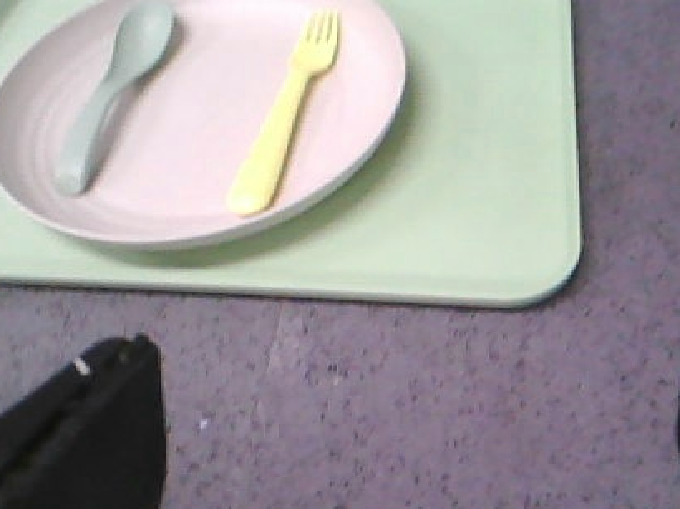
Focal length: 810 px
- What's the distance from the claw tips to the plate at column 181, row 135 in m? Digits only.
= 0.360
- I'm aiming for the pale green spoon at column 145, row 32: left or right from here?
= left
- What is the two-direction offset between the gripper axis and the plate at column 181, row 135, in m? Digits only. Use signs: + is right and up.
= (-0.126, -0.071)
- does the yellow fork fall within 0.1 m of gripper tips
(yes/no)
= No.
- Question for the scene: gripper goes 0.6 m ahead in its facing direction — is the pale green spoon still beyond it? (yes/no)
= No.
